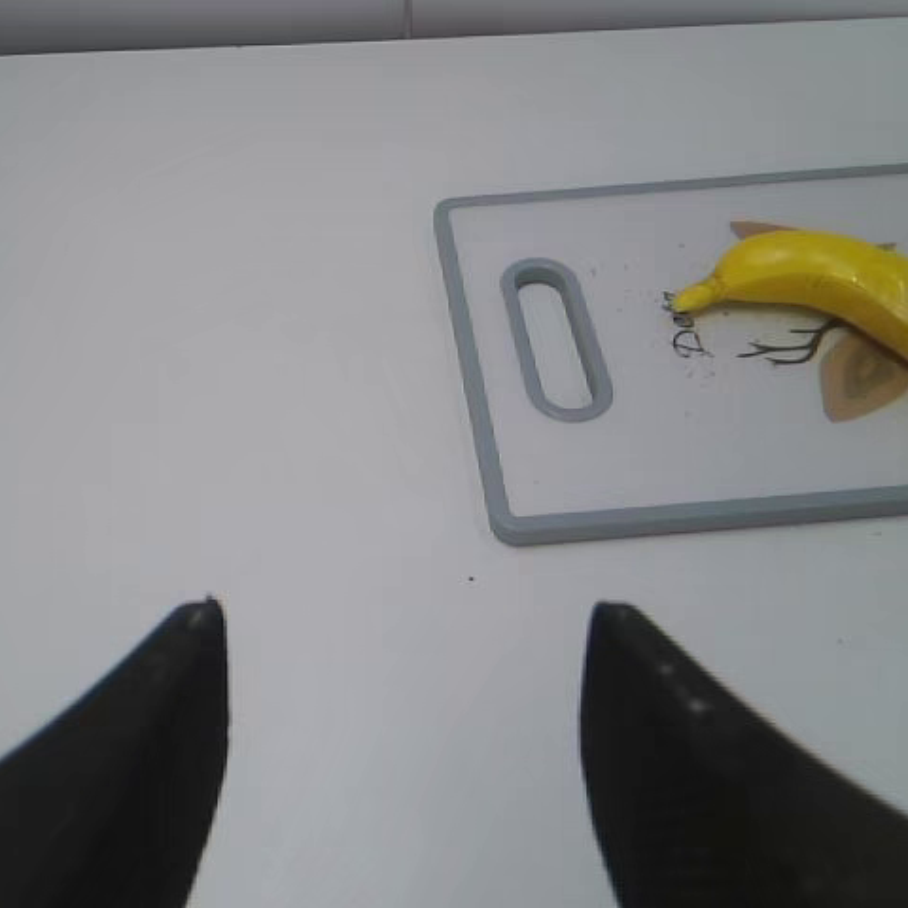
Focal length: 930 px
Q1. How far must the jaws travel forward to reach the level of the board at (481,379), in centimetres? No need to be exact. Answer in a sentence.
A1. I'd say 32 centimeters.

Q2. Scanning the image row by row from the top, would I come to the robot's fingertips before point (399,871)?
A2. Yes.

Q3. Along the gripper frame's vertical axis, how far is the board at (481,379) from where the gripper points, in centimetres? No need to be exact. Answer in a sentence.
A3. You'd move 6 centimeters down.

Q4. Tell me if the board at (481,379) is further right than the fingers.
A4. yes

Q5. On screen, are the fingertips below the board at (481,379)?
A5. Yes.

